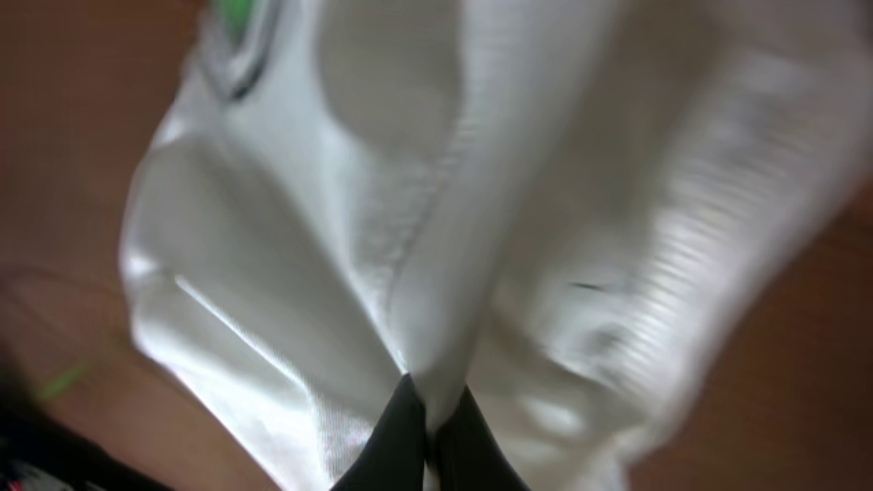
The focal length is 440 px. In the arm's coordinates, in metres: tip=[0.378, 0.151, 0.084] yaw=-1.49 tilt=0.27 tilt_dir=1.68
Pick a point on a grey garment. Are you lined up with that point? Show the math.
Grey garment: pixel (498, 197)
Where the gripper would land: (493, 246)
Offset right in the picture ~ 0.001 m
Offset up in the picture ~ 0.019 m
Picture right, in the arm's axes = (cos(yaw), sin(yaw)) = (cos(-1.49), sin(-1.49)) = (0.081, -0.997)
Picture up, in the arm's axes = (-sin(yaw), cos(yaw)) = (0.997, 0.081)
Move = offset right * picture right + offset up * picture up = 0.001 * (0.081, -0.997) + 0.019 * (0.997, 0.081) = (0.019, 0.001) m
Goal = tip + move = (0.378, 0.151) + (0.019, 0.001) = (0.397, 0.152) m
Distance to move = sqrt(0.019**2 + 0.001**2) = 0.019 m
Lined up (within 0.02 m)? 0.019 < 0.02, so yes
